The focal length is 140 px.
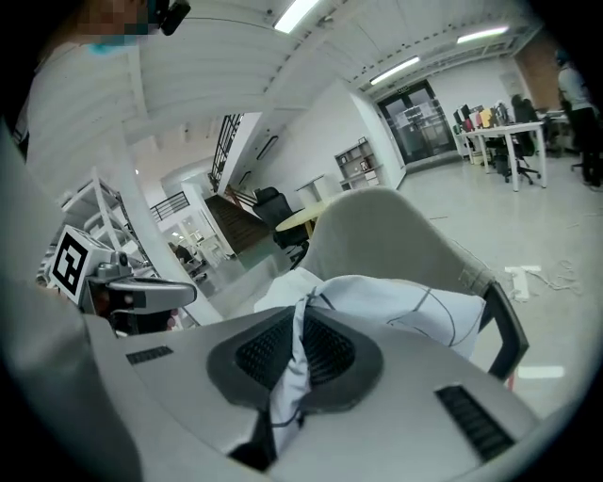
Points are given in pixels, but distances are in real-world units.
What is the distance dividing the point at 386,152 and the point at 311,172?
2011 millimetres

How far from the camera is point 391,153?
296.5 centimetres

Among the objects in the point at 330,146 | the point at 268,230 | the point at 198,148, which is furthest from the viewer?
the point at 198,148

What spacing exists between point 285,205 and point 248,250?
1.778 metres

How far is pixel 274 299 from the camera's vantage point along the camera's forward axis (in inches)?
14.20

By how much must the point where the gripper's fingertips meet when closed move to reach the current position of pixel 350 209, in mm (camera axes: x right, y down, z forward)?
(151, -142, 291)

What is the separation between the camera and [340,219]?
417mm

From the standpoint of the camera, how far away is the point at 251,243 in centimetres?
379.5

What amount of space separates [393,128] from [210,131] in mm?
8801

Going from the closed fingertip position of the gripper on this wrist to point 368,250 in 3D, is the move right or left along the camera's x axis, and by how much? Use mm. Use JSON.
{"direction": "right", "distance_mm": 202}

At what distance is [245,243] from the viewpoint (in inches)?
150.17

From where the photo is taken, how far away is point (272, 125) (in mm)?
3193

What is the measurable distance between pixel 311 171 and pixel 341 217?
3832 mm

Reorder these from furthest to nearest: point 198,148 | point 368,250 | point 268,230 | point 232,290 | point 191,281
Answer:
point 198,148, point 268,230, point 232,290, point 191,281, point 368,250

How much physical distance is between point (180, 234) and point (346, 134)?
7650mm

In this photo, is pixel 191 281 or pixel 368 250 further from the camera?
pixel 191 281

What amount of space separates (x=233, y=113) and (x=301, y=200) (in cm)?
270.9

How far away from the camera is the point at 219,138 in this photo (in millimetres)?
3963

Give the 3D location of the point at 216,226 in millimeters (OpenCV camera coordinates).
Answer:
(-2127, -337, 3241)

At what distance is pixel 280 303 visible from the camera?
354mm

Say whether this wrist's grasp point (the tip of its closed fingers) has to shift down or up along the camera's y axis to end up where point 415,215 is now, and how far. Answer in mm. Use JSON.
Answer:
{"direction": "up", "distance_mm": 108}

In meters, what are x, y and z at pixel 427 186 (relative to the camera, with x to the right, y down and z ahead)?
(2.515, -1.063, 2.208)

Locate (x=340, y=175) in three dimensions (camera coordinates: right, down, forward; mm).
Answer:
(965, -1593, 3284)

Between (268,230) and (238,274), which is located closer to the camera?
(238,274)

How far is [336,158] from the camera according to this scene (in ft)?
10.037

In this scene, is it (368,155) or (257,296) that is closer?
(257,296)

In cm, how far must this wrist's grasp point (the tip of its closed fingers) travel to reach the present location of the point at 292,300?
28.6
